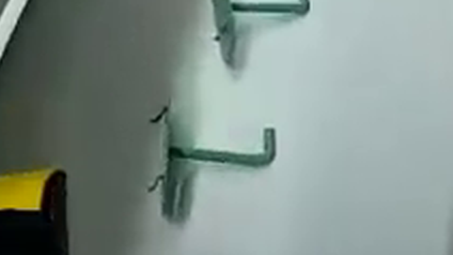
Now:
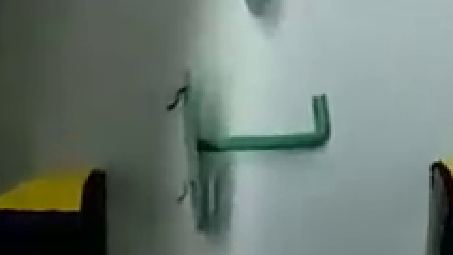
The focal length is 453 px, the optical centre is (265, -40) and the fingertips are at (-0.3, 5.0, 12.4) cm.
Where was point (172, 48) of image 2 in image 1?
[159, 79]
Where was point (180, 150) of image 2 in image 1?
[157, 150]
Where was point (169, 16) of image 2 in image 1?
[160, 55]
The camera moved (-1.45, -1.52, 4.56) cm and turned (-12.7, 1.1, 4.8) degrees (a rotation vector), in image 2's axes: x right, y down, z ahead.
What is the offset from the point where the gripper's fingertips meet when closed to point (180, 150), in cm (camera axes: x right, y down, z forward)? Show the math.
Match in image 1: (157, 150)
Lens distortion: too large to triangulate
Estimated depth ≈ 12.5 cm
Right of the camera ≈ -2.5 cm
Down from the camera ≈ 5.6 cm
Offset = (right, down, depth) - fingertips = (-2.5, 5.6, 12.5) - (-0.3, 5.0, 12.4) = (-2.2, 0.6, 0.1) cm
Between the fingers? maybe
